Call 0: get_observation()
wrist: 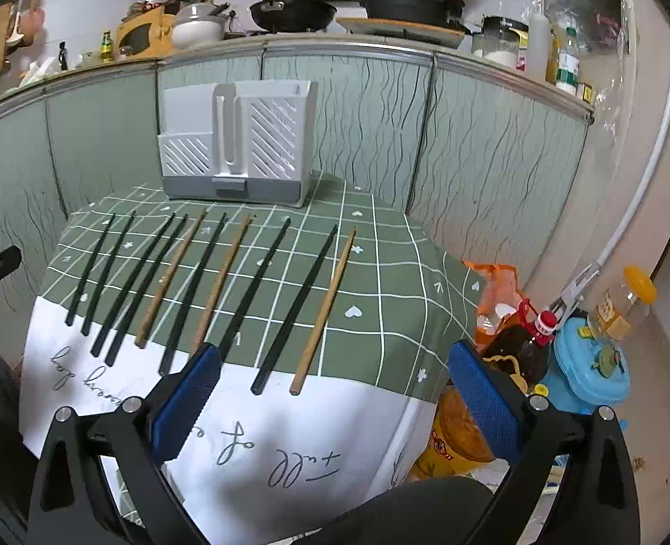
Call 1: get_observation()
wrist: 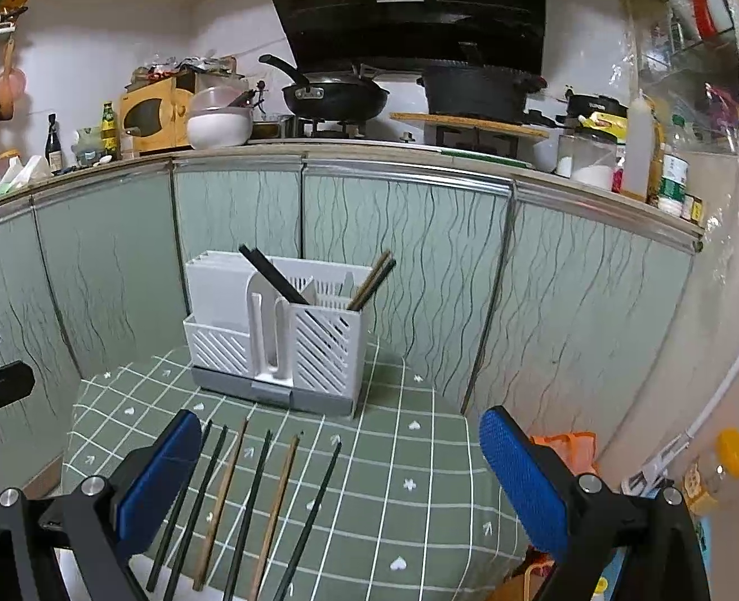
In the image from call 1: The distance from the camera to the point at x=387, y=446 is 16 in.
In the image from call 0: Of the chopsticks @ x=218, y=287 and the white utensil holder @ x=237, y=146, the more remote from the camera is the white utensil holder.
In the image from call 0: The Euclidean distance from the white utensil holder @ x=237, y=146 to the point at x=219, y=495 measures 15 in.
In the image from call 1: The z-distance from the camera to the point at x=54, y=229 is 21 in.
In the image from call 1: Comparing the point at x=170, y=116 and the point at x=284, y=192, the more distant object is the point at x=170, y=116.
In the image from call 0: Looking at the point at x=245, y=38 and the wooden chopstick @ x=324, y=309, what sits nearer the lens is the wooden chopstick @ x=324, y=309.
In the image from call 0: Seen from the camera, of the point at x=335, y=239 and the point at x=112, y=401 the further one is the point at x=335, y=239.
